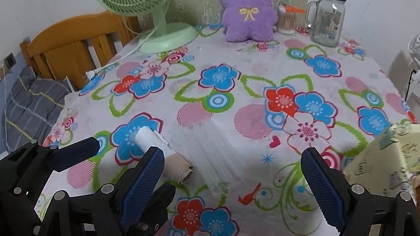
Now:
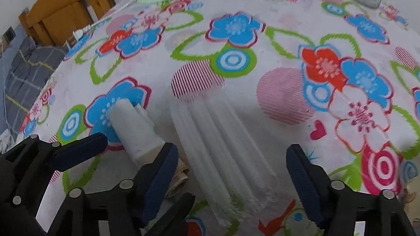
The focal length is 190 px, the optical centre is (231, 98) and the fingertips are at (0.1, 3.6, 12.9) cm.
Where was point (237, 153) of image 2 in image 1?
[223, 157]
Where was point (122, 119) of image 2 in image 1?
[146, 139]
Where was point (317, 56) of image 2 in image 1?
[277, 94]
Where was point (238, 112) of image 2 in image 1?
[223, 134]
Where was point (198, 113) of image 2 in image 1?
[197, 135]
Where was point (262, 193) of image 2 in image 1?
[238, 179]
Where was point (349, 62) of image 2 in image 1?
[301, 96]
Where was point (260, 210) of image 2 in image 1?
[238, 189]
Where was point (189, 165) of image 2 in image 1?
[193, 164]
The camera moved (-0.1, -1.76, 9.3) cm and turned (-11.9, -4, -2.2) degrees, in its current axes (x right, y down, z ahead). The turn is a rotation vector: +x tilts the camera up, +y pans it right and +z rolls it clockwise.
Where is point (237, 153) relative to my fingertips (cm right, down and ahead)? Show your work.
In image 1: (223, 157)
Lens distortion: small
With the camera's turn undone = (223, 157) rotated by (11.9, 4, 2.2) degrees = (235, 116)
Disparity in y = 116 − 153 = -37 px
Pixels from centre = 116 − 98 = 18 px
Depth = (focal length × move down − pixels from centre × move ahead) / disparity = (190 × (-1.76) − 18 × 9.3) / (-37) = (-334.4 − 167.4) / (-37) = -501.8 / (-37) = 13.6 cm
Right of the camera ≈ 0.4 cm
Down from the camera ≈ 4.1 cm
From the fingertips = (right, down, depth) − fingertips = (0.4, 4.1, 13.6) − (0.1, 3.6, 12.9) = (0.3, 0.5, 0.7) cm
If I closed now, would that point be between the fingertips? yes
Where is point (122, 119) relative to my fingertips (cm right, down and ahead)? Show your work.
In image 1: (146, 139)
Lens distortion: too large to triangulate
Depth by eye ≈ 14.2 cm
Right of the camera ≈ -9.4 cm
Down from the camera ≈ 1.9 cm
From the fingertips = (right, down, depth) − fingertips = (-9.4, 1.9, 14.2) − (0.1, 3.6, 12.9) = (-9.5, -1.7, 1.3) cm
If I closed now, would that point be between the fingertips? no
